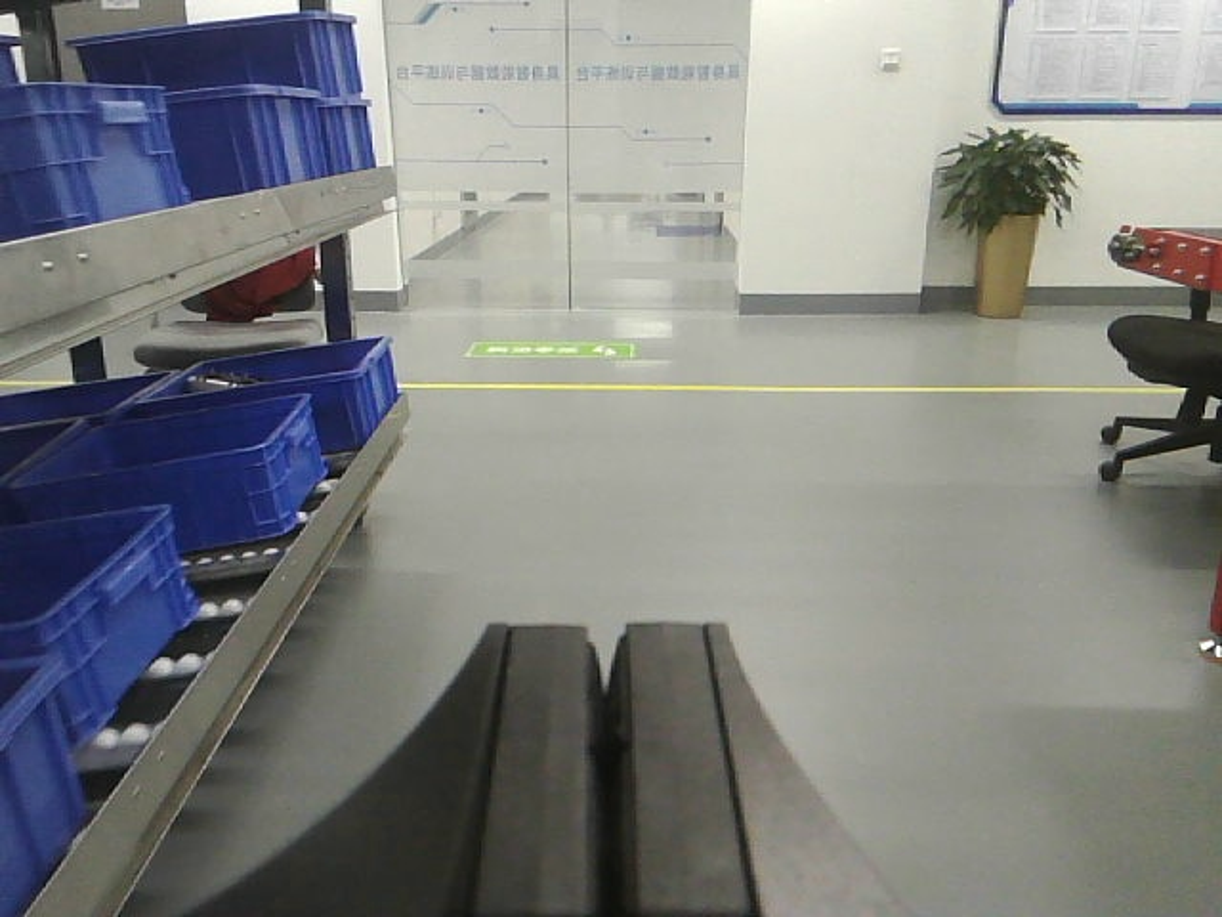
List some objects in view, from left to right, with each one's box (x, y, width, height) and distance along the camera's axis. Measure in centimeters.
blue plastic crate: [0, 506, 199, 237], 112.1 cm
blue plastic crate: [0, 84, 189, 157], 100.7 cm
blue plastic crate: [0, 374, 166, 54], 207.7 cm
metal roller conveyor rack: [0, 168, 409, 749], 87.5 cm
blue plastic crate: [8, 395, 317, 157], 152.7 cm
blue plastic crate: [69, 11, 292, 86], 179.0 cm
blue plastic crate: [126, 338, 271, 117], 193.6 cm
blue plastic crate: [166, 86, 161, 115], 141.2 cm
blue plastic crate: [319, 97, 57, 77], 193.7 cm
green potted plant: [938, 128, 143, 189], 462.7 cm
black office chair: [1100, 292, 122, 189], 268.0 cm

